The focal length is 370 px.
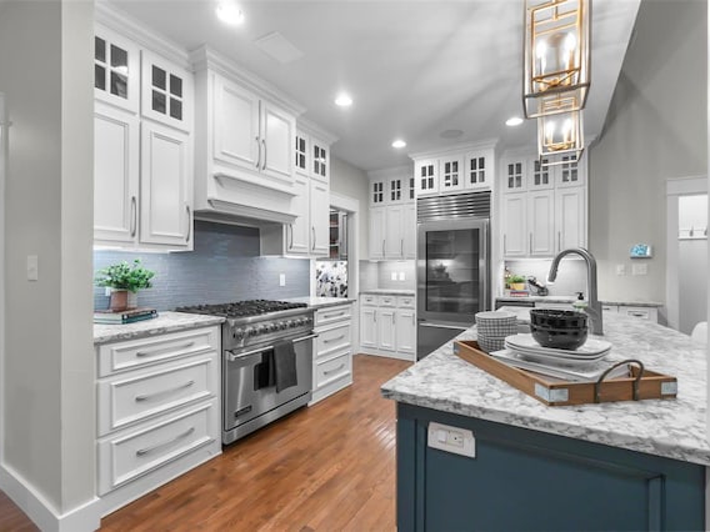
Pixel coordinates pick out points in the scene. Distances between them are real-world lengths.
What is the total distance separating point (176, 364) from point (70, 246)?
84cm

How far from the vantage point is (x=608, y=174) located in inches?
162

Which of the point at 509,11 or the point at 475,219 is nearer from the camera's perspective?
the point at 509,11

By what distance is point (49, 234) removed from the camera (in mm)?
1777

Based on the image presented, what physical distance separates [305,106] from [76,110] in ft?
6.28

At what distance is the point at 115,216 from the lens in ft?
7.30

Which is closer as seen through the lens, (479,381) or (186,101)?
(479,381)

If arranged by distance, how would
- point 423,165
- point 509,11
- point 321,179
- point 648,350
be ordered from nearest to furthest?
point 648,350
point 509,11
point 321,179
point 423,165

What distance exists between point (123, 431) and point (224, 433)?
2.22 ft

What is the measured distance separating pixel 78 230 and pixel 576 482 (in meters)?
2.13

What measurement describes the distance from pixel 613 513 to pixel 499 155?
4.44m

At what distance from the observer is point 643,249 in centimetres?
386

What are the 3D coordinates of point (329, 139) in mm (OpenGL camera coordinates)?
(-275, 1399, -4044)

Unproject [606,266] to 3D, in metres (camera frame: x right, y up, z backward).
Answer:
(2.91, -0.01, -4.12)

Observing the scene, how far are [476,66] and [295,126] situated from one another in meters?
1.65

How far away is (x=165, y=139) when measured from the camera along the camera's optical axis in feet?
8.12

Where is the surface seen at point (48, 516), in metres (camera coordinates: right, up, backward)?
(-1.42, -1.16, -1.75)

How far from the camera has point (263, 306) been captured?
304 centimetres

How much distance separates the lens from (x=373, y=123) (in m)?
3.69

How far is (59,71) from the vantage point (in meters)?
1.72

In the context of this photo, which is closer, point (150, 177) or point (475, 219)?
point (150, 177)

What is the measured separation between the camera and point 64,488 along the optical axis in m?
1.70

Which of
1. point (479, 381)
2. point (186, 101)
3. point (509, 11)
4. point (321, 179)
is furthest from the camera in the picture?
point (321, 179)
